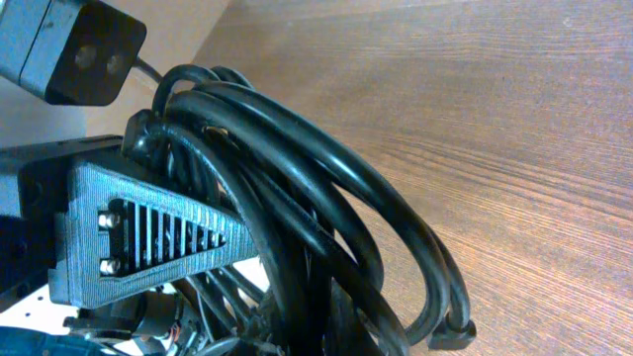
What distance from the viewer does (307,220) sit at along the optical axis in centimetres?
9.4

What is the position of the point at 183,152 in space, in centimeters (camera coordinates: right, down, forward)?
(-5.4, -1.0, 13.2)

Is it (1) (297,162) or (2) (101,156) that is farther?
(2) (101,156)

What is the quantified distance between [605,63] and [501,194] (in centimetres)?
17.7

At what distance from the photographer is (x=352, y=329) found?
64mm

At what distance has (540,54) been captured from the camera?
0.382m

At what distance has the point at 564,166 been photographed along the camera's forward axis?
31.9cm

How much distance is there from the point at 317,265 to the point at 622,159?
1.154ft

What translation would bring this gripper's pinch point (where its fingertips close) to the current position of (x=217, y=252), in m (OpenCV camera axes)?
(-0.042, -0.002, 0.045)

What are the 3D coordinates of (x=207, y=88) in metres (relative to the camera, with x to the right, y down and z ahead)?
(-0.034, -0.028, 0.101)

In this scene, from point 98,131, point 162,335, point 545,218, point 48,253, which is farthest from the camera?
point 98,131

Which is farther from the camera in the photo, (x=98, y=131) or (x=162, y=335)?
(x=98, y=131)

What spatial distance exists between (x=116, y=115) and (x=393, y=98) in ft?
2.489

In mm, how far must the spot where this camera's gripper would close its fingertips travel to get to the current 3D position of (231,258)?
60

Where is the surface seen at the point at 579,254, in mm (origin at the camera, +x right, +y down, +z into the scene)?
(237, 69, 283)

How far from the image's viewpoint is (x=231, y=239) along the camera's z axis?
14.0 cm

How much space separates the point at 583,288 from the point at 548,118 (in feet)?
0.581

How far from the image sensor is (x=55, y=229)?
0.400 ft

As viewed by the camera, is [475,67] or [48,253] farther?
[475,67]

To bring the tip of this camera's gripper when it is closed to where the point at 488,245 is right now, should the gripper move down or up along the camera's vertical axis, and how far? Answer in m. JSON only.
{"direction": "down", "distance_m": 0.035}

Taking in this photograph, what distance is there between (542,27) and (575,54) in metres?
0.061

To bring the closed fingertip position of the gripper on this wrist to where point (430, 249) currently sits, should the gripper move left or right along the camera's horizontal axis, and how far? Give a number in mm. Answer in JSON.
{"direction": "right", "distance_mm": 34}

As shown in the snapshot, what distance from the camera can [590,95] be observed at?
13.12 inches

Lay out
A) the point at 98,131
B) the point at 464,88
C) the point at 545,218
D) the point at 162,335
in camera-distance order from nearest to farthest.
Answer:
the point at 545,218
the point at 464,88
the point at 162,335
the point at 98,131

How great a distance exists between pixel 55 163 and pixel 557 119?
42.4 centimetres

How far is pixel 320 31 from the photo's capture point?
2.161 ft

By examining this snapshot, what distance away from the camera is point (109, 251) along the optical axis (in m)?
0.128
